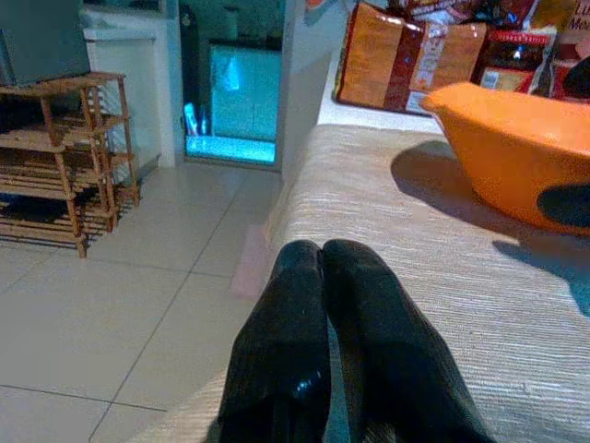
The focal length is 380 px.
Has the point at (x=505, y=404) got more than 9 cm of space between it and the camera?

Yep.

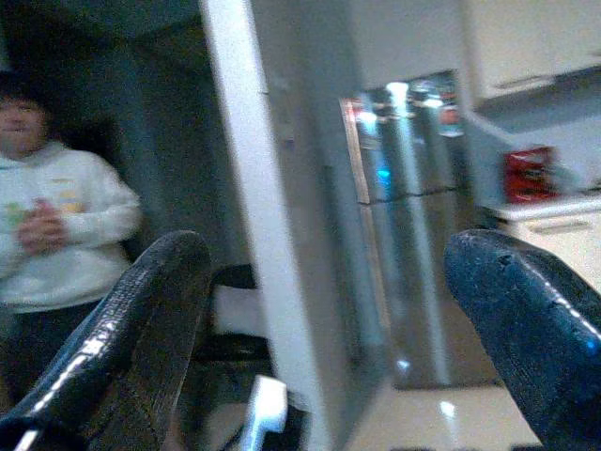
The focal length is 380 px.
Has the point at (x=179, y=341) got more than 3.5 cm of space between it and the camera?

Yep.

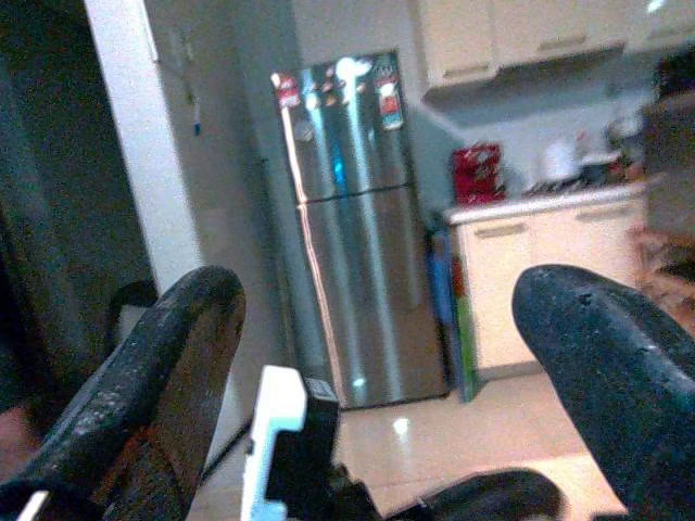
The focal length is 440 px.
Has the point at (x=656, y=424) got more than 2.8 cm of space between it and the camera?

Yep.

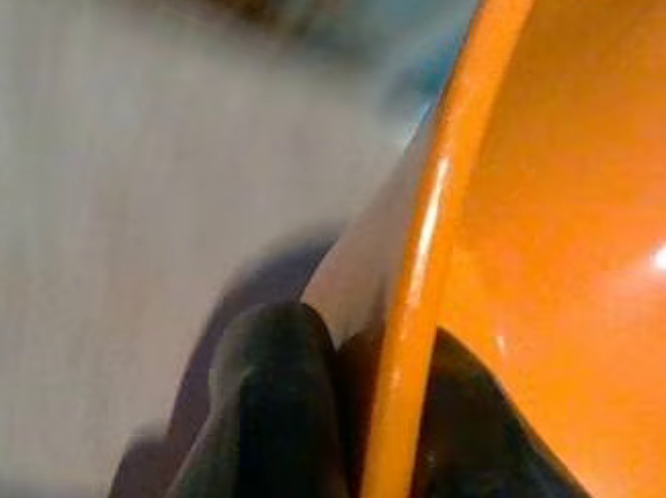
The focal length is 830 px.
Has the point at (x=488, y=402) got more than 4.3 cm of space between it and the camera?

Yep.

